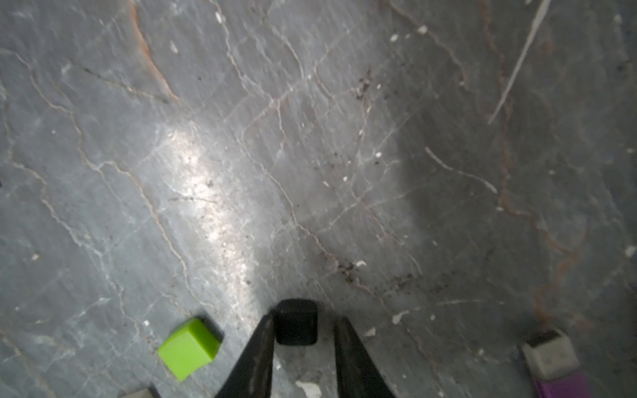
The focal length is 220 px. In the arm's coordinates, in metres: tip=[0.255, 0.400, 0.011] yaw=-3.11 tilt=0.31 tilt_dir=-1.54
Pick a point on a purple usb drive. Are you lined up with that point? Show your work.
Purple usb drive: pixel (549, 353)
Spot straight below the gripper: (309, 327)
Gap right in the picture ~ 0.098 m
Gap up in the picture ~ -0.006 m
Picture right, in the arm's axes = (cos(yaw), sin(yaw)) = (cos(-3.11), sin(-3.11)) = (-1.000, -0.032)
Picture up, in the arm's axes = (-sin(yaw), cos(yaw)) = (0.032, -1.000)
Move = gap right * picture right + gap up * picture up = 0.098 * (-1.000, -0.032) + (-0.006) * (0.032, -1.000) = (-0.098, 0.003) m
Target = tip + move = (0.255, 0.400) + (-0.098, 0.003) = (0.157, 0.403) m
Distance to move = sqrt((-0.098)**2 + 0.003**2) = 0.098 m
Lined up (within 0.02 m)? 0.098 >= 0.02, so no
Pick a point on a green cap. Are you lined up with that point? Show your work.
Green cap: pixel (189, 350)
Spot straight below the gripper: (309, 327)
Gap right in the picture ~ -0.049 m
Gap up in the picture ~ -0.006 m
Picture right, in the arm's axes = (cos(yaw), sin(yaw)) = (cos(-3.11), sin(-3.11)) = (-1.000, -0.032)
Picture up, in the arm's axes = (-sin(yaw), cos(yaw)) = (0.032, -1.000)
Move = gap right * picture right + gap up * picture up = -0.049 * (-1.000, -0.032) + (-0.006) * (0.032, -1.000) = (0.049, 0.008) m
Target = tip + move = (0.255, 0.400) + (0.049, 0.008) = (0.304, 0.408) m
Distance to move = sqrt(0.049**2 + 0.008**2) = 0.050 m
Lined up (within 0.02 m)? 0.050 >= 0.02, so no
